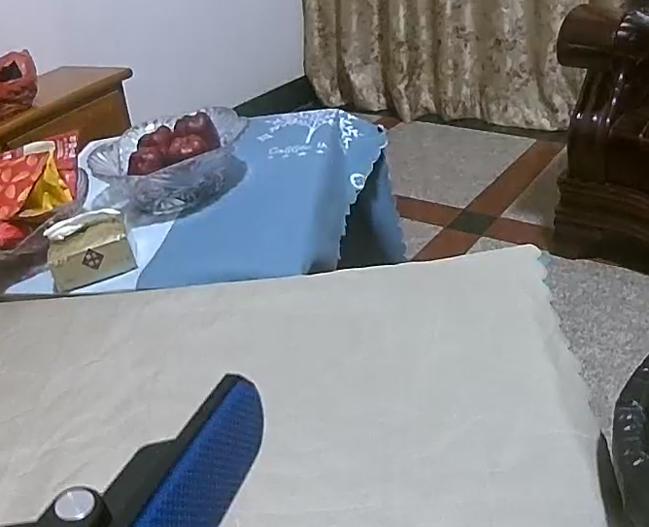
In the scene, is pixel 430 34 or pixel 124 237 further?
pixel 430 34

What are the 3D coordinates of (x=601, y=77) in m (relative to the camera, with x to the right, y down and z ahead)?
(0.639, -0.444, 1.251)

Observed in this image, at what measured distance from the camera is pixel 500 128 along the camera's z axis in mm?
2248

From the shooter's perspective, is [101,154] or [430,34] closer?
[101,154]

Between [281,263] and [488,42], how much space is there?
1.785 metres

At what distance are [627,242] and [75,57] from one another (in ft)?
5.954

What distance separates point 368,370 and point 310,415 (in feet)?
0.233

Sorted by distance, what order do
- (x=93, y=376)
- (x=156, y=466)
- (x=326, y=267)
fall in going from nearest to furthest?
(x=156, y=466) < (x=93, y=376) < (x=326, y=267)

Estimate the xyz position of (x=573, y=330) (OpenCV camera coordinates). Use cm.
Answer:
(53.2, 15.2, 121.0)

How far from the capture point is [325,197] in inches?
35.10

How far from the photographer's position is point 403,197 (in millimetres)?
1874

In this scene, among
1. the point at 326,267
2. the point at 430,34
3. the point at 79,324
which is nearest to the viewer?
the point at 79,324

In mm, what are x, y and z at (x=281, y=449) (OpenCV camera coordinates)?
(-41, 149, 470)

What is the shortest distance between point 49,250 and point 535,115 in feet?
6.366

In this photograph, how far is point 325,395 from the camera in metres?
0.512

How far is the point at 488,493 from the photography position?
39.6cm

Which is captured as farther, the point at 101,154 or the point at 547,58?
the point at 547,58

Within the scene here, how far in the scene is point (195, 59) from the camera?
2223 mm

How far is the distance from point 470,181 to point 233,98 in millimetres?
1111

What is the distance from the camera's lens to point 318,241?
77.7 cm

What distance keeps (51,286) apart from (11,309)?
0.225ft

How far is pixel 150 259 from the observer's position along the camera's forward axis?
2.519 ft

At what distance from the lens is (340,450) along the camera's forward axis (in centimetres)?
45.8
